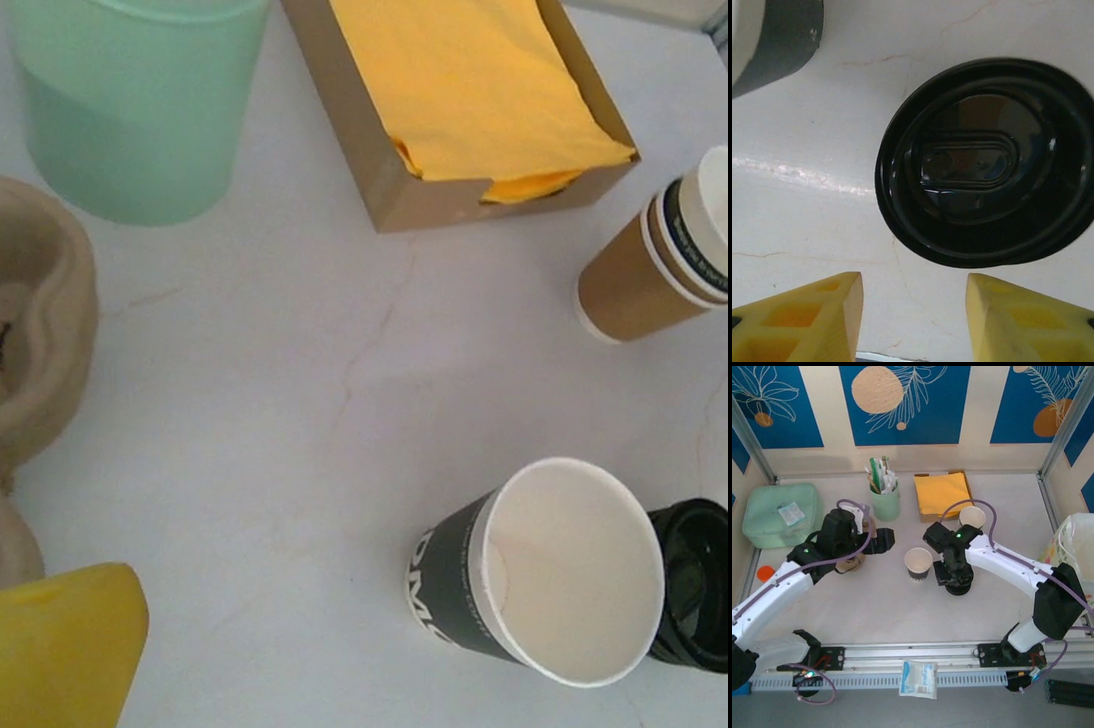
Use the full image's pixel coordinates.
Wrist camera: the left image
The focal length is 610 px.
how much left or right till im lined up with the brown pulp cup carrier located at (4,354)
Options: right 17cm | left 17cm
left 17cm
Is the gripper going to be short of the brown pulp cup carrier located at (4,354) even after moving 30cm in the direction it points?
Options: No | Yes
No
